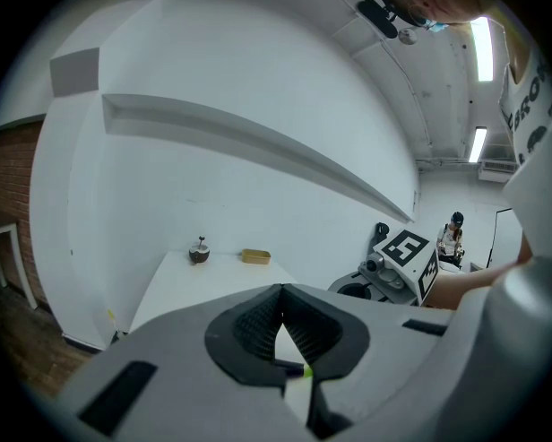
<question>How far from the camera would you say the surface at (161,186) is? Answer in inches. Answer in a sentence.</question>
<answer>The photo places the surface at (161,186) at a depth of 22.9 inches.</answer>
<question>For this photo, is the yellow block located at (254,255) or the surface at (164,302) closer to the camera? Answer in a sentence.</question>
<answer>When the yellow block located at (254,255) and the surface at (164,302) are compared by distance to the camera, the closer is the surface at (164,302).</answer>
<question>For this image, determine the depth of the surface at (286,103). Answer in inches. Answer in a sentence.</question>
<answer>The scene depth at the surface at (286,103) is 25.7 inches.</answer>
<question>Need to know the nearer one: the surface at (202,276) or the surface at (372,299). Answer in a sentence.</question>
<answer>Between the surface at (202,276) and the surface at (372,299), the one that comes first in depth is the surface at (372,299).</answer>
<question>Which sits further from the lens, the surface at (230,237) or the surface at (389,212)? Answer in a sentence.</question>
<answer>Of the pair the surface at (389,212) and the surface at (230,237), the one farther out is the surface at (389,212).</answer>
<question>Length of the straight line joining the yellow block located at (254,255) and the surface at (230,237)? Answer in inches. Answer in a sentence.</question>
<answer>The yellow block located at (254,255) and the surface at (230,237) are 7.4 inches apart.</answer>
